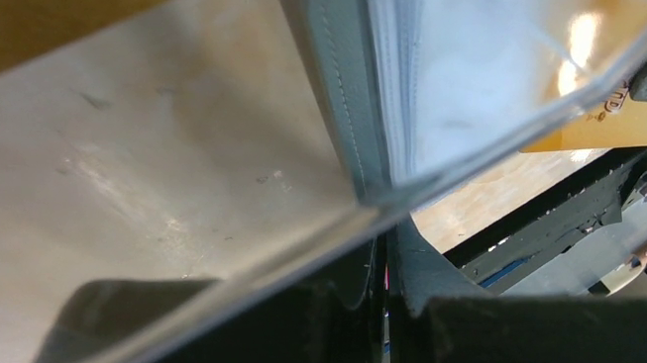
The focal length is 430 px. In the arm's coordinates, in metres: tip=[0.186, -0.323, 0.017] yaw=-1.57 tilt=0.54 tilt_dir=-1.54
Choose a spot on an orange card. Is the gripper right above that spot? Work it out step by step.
Orange card: at (612, 126)
Going straight down, the gripper lands at: (376, 198)
Offset right in the picture ≈ 0.076 m
Offset up in the picture ≈ 0.023 m
Picture right, in the arm's axes = (cos(yaw), sin(yaw)) = (cos(-1.57), sin(-1.57)) = (0.001, -1.000)
Picture up, in the arm's axes = (-sin(yaw), cos(yaw)) = (1.000, 0.001)
Move = offset right * picture right + offset up * picture up = 0.076 * (0.001, -1.000) + 0.023 * (1.000, 0.001) = (0.023, -0.076) m
New position = tip + move = (0.186, -0.323) + (0.023, -0.076) = (0.209, -0.399) m
Distance to move = sqrt(0.023^2 + (-0.076)^2) = 0.079 m
Lined up (within 0.02 m)? 0.079 >= 0.02, so no
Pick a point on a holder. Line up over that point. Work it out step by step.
Holder: at (339, 64)
Going straight down, the gripper lands at: (376, 198)
Offset right in the picture ≈ -0.012 m
Offset up in the picture ≈ 0.066 m
Picture right, in the arm's axes = (cos(yaw), sin(yaw)) = (cos(-1.57), sin(-1.57)) = (0.001, -1.000)
Picture up, in the arm's axes = (-sin(yaw), cos(yaw)) = (1.000, 0.001)
Move = offset right * picture right + offset up * picture up = -0.012 * (0.001, -1.000) + 0.066 * (1.000, 0.001) = (0.066, 0.012) m
New position = tip + move = (0.186, -0.323) + (0.066, 0.012) = (0.252, -0.311) m
Distance to move = sqrt(0.066^2 + 0.012^2) = 0.067 m
Lined up before moving (within 0.02 m)? 0.067 >= 0.02, so no
